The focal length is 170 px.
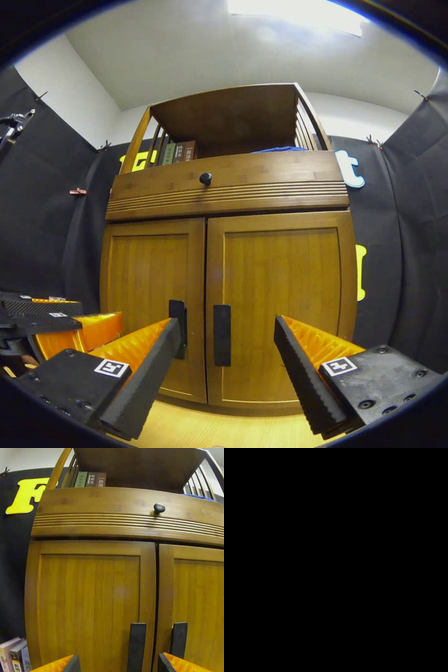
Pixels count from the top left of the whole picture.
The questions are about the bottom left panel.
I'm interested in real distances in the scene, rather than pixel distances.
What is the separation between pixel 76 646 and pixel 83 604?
109 mm

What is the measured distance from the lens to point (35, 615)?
306 mm

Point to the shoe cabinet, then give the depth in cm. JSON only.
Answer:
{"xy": [140, 596], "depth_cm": 31.7}

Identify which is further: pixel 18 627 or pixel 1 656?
pixel 18 627

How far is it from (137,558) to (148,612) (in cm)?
12.6

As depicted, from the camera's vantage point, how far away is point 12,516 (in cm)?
82.3

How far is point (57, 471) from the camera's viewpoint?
444 millimetres

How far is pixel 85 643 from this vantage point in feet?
0.982

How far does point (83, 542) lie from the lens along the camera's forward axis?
1.115 ft

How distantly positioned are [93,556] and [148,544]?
0.118m

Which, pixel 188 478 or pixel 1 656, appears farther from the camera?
pixel 188 478

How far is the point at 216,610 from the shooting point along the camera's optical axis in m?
0.309

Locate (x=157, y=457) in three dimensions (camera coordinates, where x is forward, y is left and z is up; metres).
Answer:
(0.611, -0.203, 0.560)

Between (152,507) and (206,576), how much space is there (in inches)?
8.55

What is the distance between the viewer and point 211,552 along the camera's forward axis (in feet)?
1.088

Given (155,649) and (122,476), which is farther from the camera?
(122,476)

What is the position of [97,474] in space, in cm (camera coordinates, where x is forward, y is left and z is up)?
(65.7, 6.9, 44.3)

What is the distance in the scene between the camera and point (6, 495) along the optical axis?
2.784 ft
